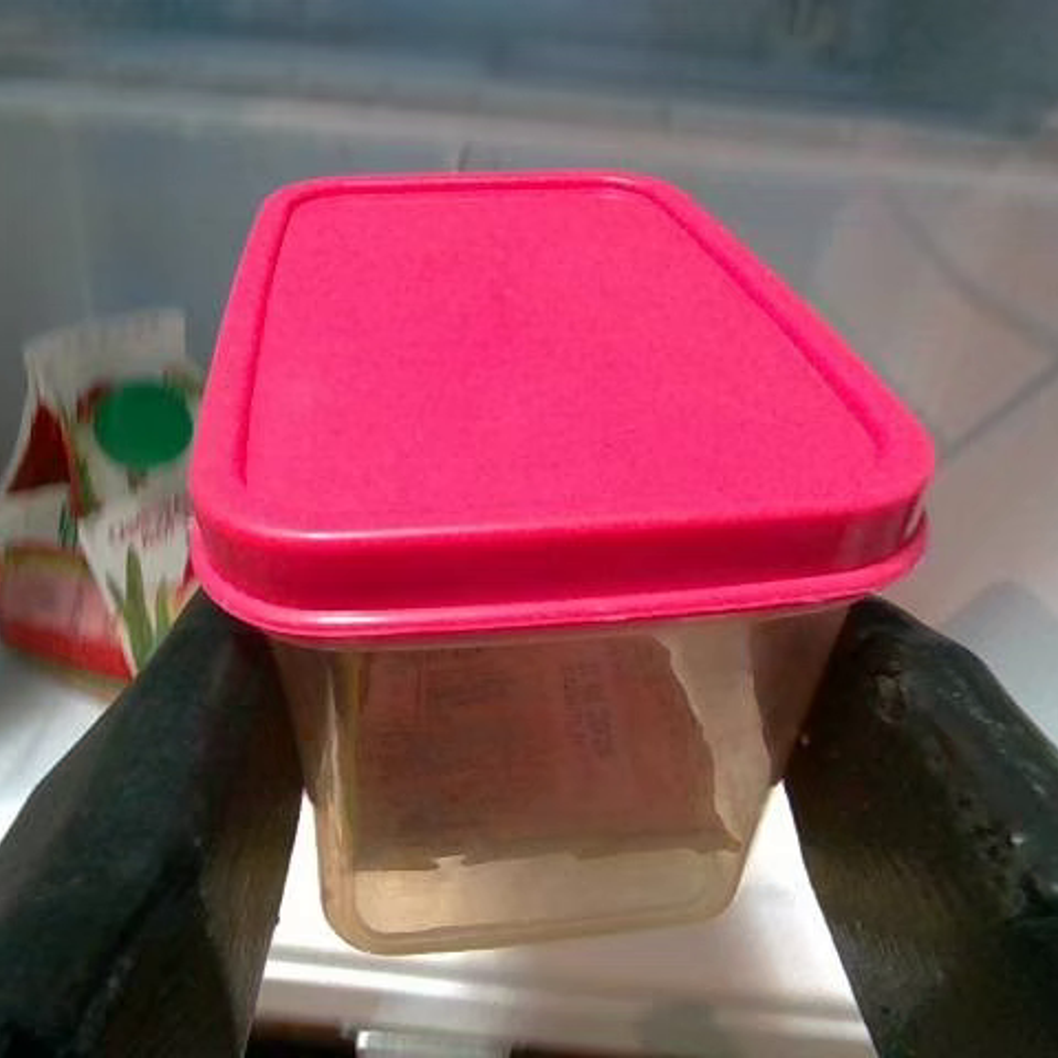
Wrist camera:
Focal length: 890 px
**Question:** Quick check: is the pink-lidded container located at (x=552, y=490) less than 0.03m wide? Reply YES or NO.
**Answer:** NO

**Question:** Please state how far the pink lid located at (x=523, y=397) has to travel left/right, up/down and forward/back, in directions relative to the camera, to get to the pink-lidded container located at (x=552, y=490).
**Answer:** Right by 0.001m, then down by 0.009m, then back by 0.014m

